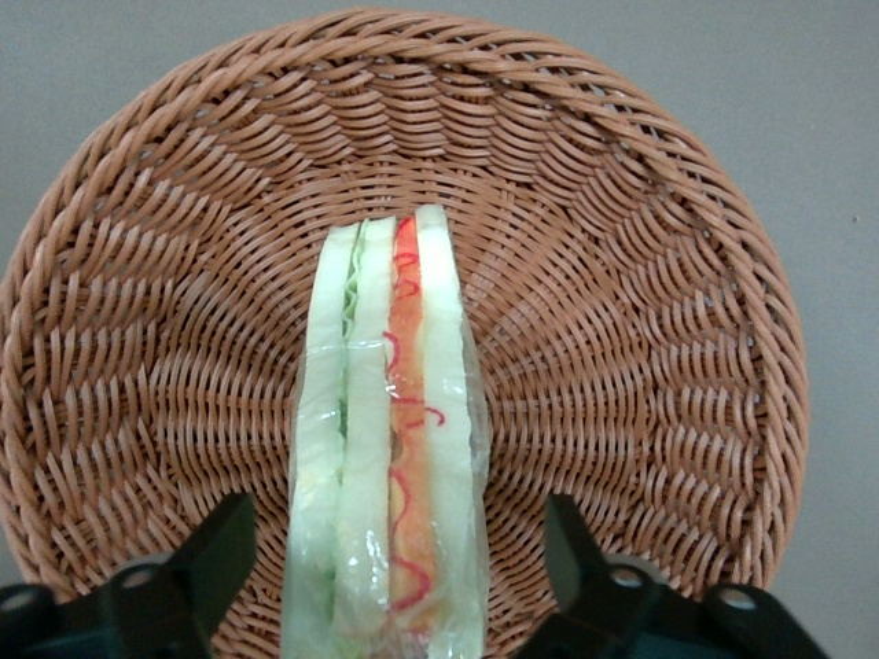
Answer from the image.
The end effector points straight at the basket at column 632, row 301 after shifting nine centimetres to the right and six centimetres up.
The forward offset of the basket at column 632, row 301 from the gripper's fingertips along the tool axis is seven centimetres.
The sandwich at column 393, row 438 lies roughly four centimetres from the fingertips.
